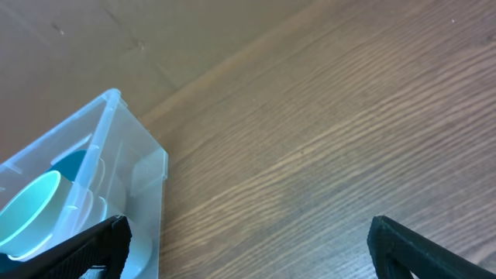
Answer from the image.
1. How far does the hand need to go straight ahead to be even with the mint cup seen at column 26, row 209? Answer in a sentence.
The forward distance from the fingertips along the approach axis to the mint cup seen at column 26, row 209 is 12.2 centimeters.
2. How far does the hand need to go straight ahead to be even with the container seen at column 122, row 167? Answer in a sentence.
The forward distance from the fingertips along the approach axis to the container seen at column 122, row 167 is 19.5 centimeters.
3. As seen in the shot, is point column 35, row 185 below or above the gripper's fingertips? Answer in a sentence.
Point column 35, row 185 appears above the gripper's fingertips in the shot.
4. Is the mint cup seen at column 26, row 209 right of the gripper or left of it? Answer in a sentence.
To bring the tool in line with the mint cup seen at column 26, row 209, nudge it left.
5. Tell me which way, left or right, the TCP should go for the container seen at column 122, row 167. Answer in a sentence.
In this image, the container seen at column 122, row 167 sits on the gripper's left.
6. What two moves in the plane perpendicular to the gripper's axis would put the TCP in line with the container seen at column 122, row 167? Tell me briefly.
It's 15.4 centimeters left and 9.1 centimeters down.
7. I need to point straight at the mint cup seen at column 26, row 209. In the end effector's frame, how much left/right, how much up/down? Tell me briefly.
The gripper should go 21.8 centimeters left and 9.6 centimeters down.
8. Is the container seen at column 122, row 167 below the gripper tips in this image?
No.
